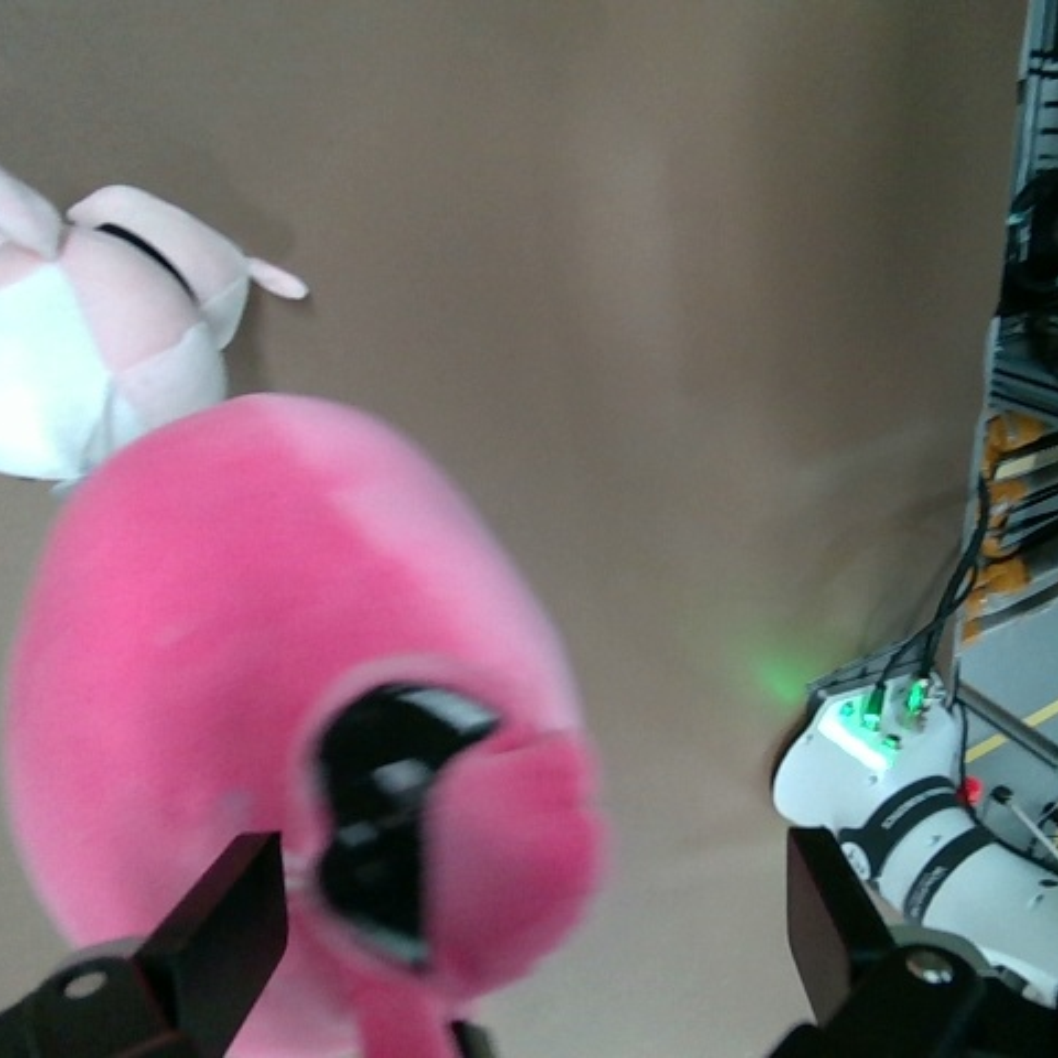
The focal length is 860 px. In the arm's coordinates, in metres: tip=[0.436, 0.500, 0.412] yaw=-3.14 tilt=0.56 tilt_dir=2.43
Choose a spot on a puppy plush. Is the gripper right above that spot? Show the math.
Puppy plush: at (84, 331)
Spot straight below the gripper: (526, 827)
Error right in the image ~ -0.075 m
Error up in the image ~ 0.052 m
Image right, in the arm's axes = (cos(yaw), sin(yaw)) = (cos(-3.14), sin(-3.14)) = (-1.000, -0.002)
Image up, in the arm's axes = (-sin(yaw), cos(yaw)) = (0.002, -1.000)
Move = error right * image right + error up * image up = -0.075 * (-1.000, -0.002) + 0.052 * (0.002, -1.000) = (0.075, -0.052) m
Target = tip + move = (0.436, 0.500) + (0.075, -0.052) = (0.511, 0.448) m
Length of the move = sqrt(0.075**2 + (-0.052)**2) = 0.091 m
Lined up (within 0.02 m)? 0.091 >= 0.02, so no
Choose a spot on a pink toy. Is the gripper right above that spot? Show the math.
Pink toy: at (281, 633)
Spot straight below the gripper: (526, 827)
Error right in the image ~ -0.036 m
Error up in the image ~ 0.029 m
Image right, in the arm's axes = (cos(yaw), sin(yaw)) = (cos(-3.14), sin(-3.14)) = (-1.000, -0.002)
Image up, in the arm's axes = (-sin(yaw), cos(yaw)) = (0.002, -1.000)
Move = error right * image right + error up * image up = -0.036 * (-1.000, -0.002) + 0.029 * (0.002, -1.000) = (0.036, -0.029) m
Target = tip + move = (0.436, 0.500) + (0.036, -0.029) = (0.472, 0.471) m
Length of the move = sqrt(0.036**2 + (-0.029)**2) = 0.046 m
Lined up (within 0.02 m)? 0.046 >= 0.02, so no
